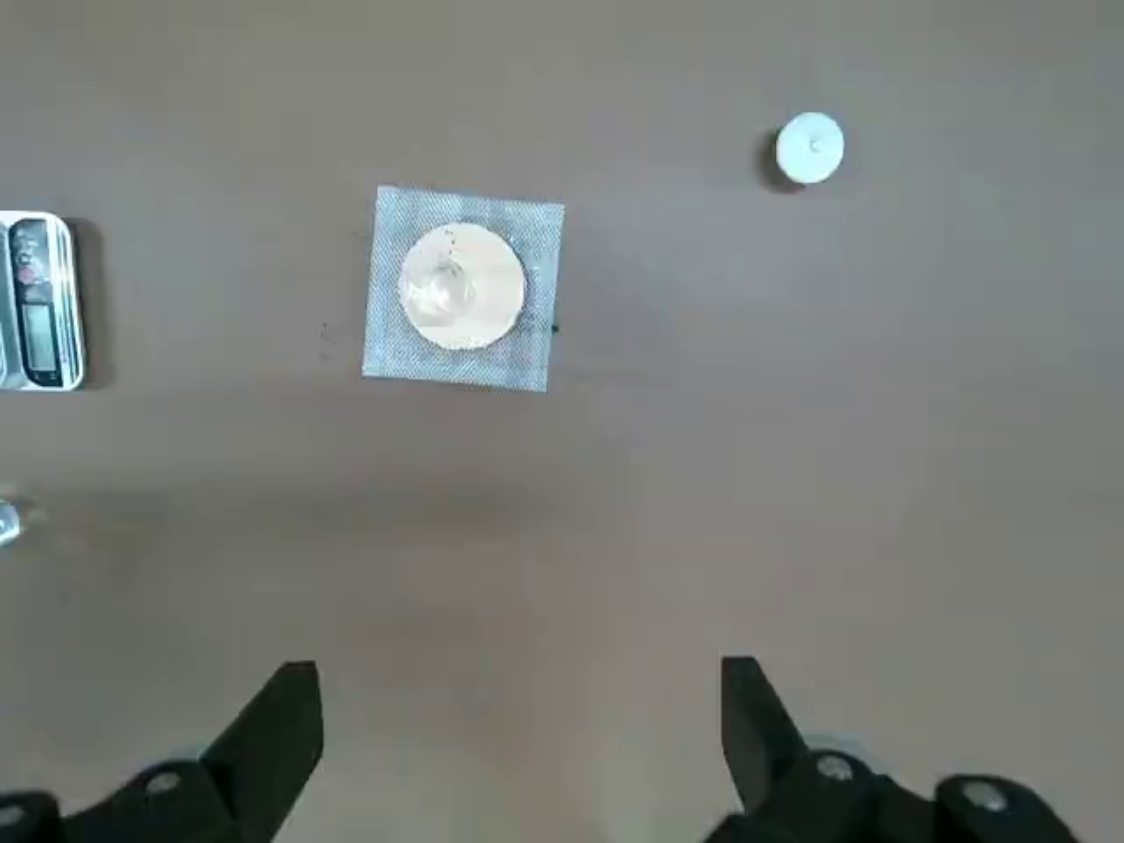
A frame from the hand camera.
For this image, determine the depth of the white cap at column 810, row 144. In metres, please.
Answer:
0.519 m
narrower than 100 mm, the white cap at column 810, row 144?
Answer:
yes
